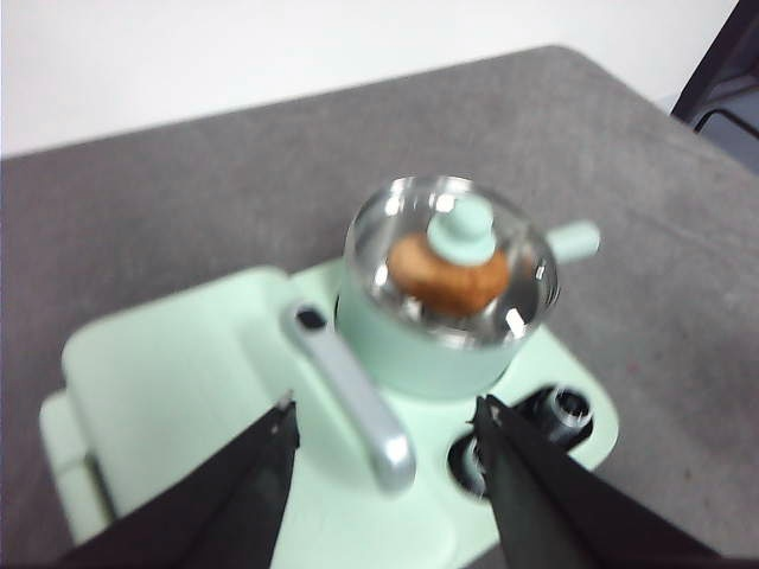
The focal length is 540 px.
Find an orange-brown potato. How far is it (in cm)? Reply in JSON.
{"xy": [445, 274], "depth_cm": 39.2}
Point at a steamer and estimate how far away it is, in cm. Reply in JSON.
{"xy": [415, 350], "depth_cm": 36.0}
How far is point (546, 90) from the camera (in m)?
0.861
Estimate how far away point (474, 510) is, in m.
0.365
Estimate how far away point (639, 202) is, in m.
0.716
